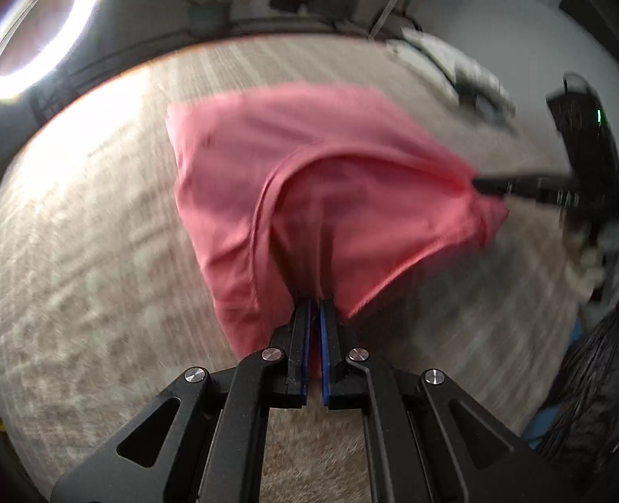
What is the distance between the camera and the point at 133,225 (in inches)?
5.75

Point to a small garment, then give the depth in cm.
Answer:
(312, 184), 13.7 cm

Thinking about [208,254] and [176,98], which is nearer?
[208,254]

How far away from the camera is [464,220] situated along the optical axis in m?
0.151

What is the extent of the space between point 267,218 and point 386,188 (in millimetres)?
82

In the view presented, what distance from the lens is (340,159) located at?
147 millimetres

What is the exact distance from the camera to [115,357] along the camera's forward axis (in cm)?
11.1

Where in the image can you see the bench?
[93,252]

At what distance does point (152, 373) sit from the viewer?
10.9 cm

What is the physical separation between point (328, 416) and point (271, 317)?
7.0cm

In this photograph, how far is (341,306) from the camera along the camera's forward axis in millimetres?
127

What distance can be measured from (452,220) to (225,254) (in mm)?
144

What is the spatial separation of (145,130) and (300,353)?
0.244 m

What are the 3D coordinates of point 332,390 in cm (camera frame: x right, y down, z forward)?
(0.7, 4.3, 6.9)

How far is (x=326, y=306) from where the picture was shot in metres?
0.114

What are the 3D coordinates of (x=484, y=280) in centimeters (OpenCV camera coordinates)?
(15.1, 2.6, 17.4)

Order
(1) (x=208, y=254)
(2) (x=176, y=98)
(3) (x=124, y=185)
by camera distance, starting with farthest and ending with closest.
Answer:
(2) (x=176, y=98), (3) (x=124, y=185), (1) (x=208, y=254)

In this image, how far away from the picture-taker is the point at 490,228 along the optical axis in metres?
0.161
